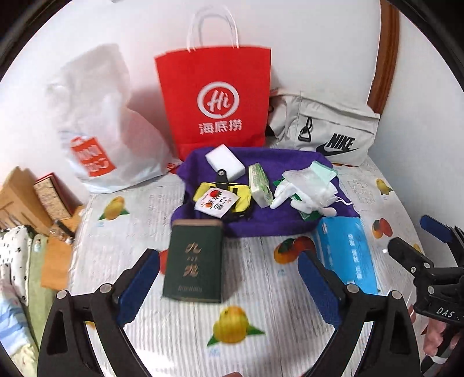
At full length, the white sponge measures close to 8.6 centimeters.
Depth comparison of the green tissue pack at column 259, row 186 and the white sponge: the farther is the white sponge.
